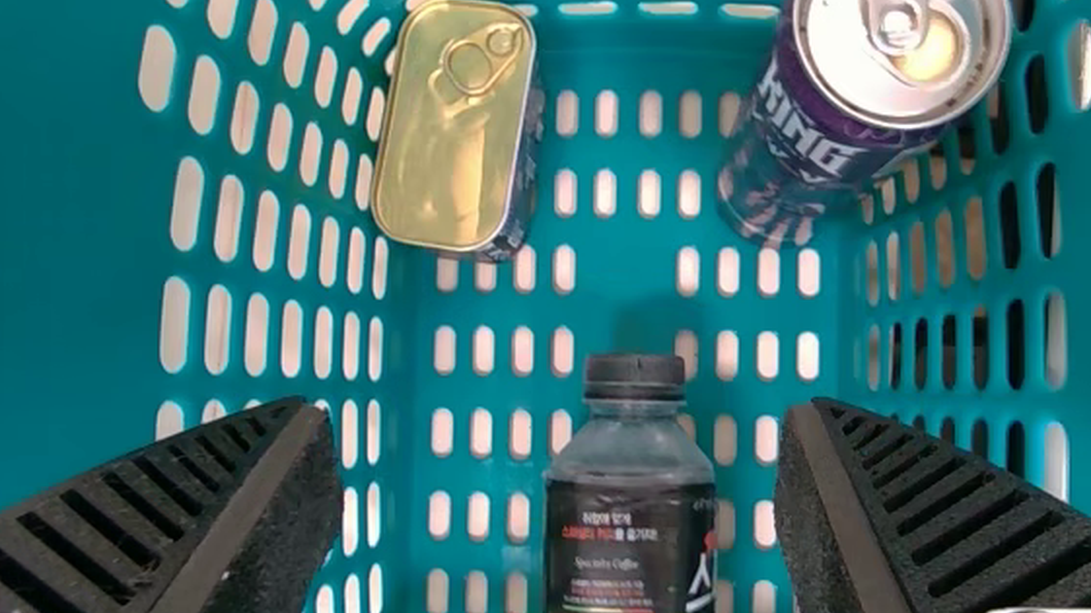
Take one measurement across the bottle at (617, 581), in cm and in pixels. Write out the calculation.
True size ≈ 6.1 cm
Endpoints: (545, 581), (714, 581)
Apparent size = 714 − 545 = 169 px
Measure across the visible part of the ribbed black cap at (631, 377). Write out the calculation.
True size ≈ 3.7 cm
Endpoints: (586, 377), (683, 377)
Apparent size = 683 − 586 = 97 px
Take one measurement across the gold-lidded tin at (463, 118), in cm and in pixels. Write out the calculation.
True size ≈ 10.2 cm
Endpoints: (446, 252), (479, 1)
Apparent size = √((479 − 446)² + (252 − 1)²) = 253 px
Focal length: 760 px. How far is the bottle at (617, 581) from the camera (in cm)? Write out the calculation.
Depth = focal length × true size ÷ apparent size = 760 × 6.1 ÷ 169 = 27.4 cm
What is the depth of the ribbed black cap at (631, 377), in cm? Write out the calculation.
Depth = focal length × true size ÷ apparent size = 760 × 3.7 ÷ 97 = 29.0 cm
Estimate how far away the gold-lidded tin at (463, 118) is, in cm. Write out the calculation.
Depth = focal length × true size ÷ apparent size = 760 × 10.2 ÷ 253 = 30.6 cm
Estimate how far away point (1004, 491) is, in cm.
9.1
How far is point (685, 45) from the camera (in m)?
0.340
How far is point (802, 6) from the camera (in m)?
0.192
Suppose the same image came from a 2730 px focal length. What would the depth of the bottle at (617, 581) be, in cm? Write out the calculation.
Depth = focal length × true size ÷ apparent size = 2730 × 6.1 ÷ 169 = 98.5 cm
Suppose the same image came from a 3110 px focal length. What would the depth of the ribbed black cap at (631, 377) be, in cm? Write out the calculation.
Depth = focal length × true size ÷ apparent size = 3110 × 3.7 ÷ 97 = 118.6 cm
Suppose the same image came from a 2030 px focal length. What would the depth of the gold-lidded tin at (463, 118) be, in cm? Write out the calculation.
Depth = focal length × true size ÷ apparent size = 2030 × 10.2 ÷ 253 = 81.8 cm
